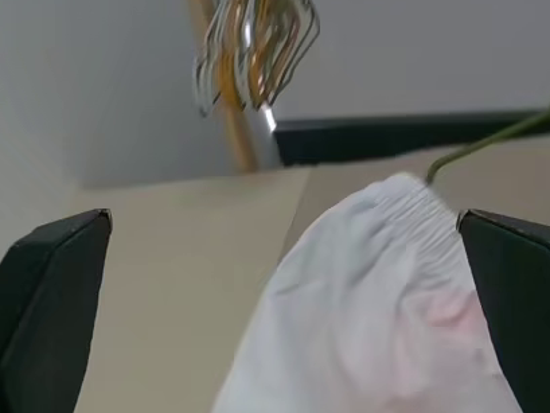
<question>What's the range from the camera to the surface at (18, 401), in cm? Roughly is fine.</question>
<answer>approximately 6 cm</answer>
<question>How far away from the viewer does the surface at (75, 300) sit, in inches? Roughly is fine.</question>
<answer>approximately 3 in</answer>
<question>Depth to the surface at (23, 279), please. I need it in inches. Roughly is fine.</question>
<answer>approximately 3 in</answer>
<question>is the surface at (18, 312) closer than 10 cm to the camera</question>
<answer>yes</answer>
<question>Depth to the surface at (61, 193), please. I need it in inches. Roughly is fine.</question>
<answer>approximately 29 in</answer>
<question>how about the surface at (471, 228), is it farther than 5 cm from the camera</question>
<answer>yes</answer>
